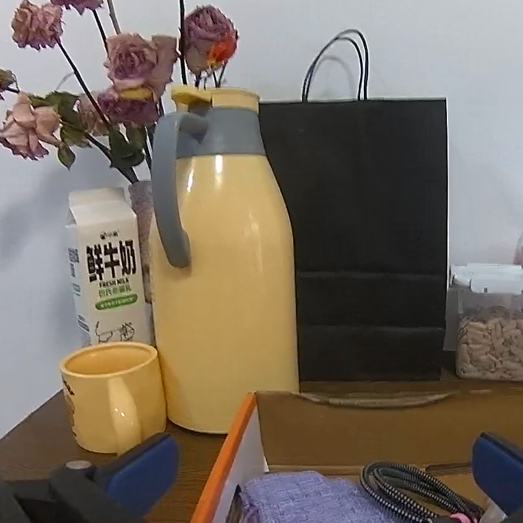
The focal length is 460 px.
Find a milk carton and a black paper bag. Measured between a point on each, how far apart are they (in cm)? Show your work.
Milk carton: pixel (106, 268), depth: about 46.5 cm
Black paper bag: pixel (366, 231), depth: about 51.4 cm
Gap in the image plane: about 28.9 cm
Depth gap = 51.4 - 46.5 = 4.9 cm
Total distance = sqrt(gap in the image plane^2 + depth gap^2) = sqrt(28.9^2 + 4.9^2) = 29.3 cm
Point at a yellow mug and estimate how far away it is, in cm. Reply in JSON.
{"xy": [112, 398], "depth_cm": 33.4}
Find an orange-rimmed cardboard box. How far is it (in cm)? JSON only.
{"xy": [218, 466], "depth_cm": 23.6}
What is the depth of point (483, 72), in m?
0.554
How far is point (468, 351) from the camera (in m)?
0.526
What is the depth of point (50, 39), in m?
0.395
